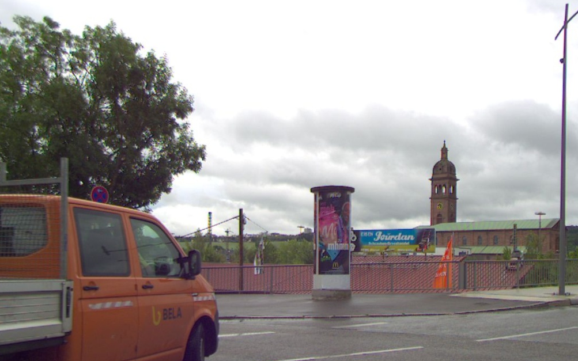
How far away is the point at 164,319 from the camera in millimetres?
5660

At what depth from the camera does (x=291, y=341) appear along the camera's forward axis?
9.35 m

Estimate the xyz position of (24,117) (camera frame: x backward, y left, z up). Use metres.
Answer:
(-26.17, 12.25, 2.78)

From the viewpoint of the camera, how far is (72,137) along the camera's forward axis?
25995mm

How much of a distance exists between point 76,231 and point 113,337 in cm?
96

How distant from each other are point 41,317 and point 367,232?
161 feet

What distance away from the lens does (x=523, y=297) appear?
16174 millimetres

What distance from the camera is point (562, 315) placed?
42.0 ft

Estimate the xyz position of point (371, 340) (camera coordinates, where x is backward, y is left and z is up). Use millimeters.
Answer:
(-9284, -1365, -2559)

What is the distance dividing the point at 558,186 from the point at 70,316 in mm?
16751

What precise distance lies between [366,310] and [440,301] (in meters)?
2.42

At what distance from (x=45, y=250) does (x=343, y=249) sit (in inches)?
560

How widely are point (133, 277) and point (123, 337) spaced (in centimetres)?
54

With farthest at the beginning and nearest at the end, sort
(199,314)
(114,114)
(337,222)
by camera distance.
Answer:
(114,114)
(337,222)
(199,314)

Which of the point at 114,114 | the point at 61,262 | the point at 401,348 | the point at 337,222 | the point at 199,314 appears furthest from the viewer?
the point at 114,114

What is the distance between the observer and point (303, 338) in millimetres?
9697

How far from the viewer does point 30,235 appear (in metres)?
4.11

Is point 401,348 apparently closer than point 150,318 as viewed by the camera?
No

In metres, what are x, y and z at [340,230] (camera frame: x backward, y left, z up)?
(-17.93, -1.61, -1.52)

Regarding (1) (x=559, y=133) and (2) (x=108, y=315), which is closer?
(2) (x=108, y=315)

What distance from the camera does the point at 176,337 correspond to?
19.1 ft

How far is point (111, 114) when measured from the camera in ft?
86.3
